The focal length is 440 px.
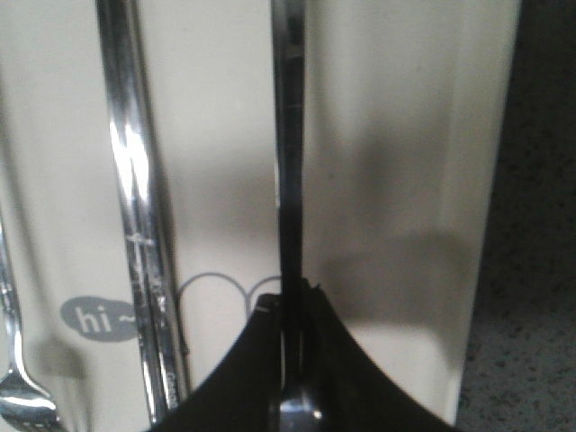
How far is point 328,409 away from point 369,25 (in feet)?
0.28

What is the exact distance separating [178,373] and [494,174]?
0.382 feet

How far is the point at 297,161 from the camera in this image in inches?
4.35

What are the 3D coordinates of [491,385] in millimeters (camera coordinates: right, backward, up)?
(63, -136, -55)

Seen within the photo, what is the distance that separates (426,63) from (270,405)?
8.3cm

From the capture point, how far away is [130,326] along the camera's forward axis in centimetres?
15.0

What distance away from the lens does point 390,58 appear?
10.7 cm

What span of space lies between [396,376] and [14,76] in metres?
0.14

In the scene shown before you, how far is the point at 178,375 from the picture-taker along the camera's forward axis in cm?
15.1

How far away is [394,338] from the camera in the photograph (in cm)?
13.4

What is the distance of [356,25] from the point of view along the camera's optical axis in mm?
106

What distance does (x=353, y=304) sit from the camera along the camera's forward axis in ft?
0.43

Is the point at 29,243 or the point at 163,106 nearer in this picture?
the point at 163,106

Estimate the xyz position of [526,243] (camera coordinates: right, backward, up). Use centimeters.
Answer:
(6.4, -11.9, -1.0)

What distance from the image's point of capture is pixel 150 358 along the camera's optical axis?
0.15m

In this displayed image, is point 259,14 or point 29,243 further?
point 29,243

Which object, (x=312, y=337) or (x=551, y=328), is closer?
(x=312, y=337)

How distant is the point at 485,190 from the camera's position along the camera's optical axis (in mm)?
115

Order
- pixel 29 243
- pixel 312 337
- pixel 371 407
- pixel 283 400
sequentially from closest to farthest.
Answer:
pixel 371 407
pixel 312 337
pixel 283 400
pixel 29 243

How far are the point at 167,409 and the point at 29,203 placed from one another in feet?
0.28

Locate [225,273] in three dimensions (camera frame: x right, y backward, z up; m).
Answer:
(-0.018, -0.136, -0.021)

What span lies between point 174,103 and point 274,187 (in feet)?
0.12

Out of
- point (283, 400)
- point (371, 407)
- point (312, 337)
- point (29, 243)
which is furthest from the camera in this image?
point (29, 243)
